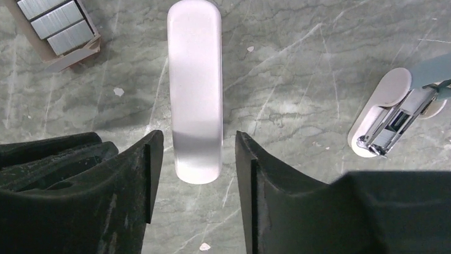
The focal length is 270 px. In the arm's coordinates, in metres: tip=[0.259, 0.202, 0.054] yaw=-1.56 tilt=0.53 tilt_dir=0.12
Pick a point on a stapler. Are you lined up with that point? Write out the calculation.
Stapler: pixel (415, 89)
Going straight down, the gripper lands at: (199, 138)
Gap right in the image: about 0.127 m
Gap up in the image: about 0.023 m
Image right, in the arm's axes = (cos(yaw), sin(yaw)) = (cos(-1.56), sin(-1.56)) = (0.011, -1.000)
Image up, in the arm's axes = (-sin(yaw), cos(yaw)) = (1.000, 0.011)
Move = gap right * image right + gap up * image up = 0.127 * (0.011, -1.000) + 0.023 * (1.000, 0.011) = (0.024, -0.127) m
Goal = tip + move = (0.259, 0.202) + (0.024, -0.127) = (0.283, 0.075) m
Length of the move = sqrt(0.024^2 + (-0.127)^2) = 0.129 m
Lined up (within 0.02 m)? 0.129 >= 0.02, so no
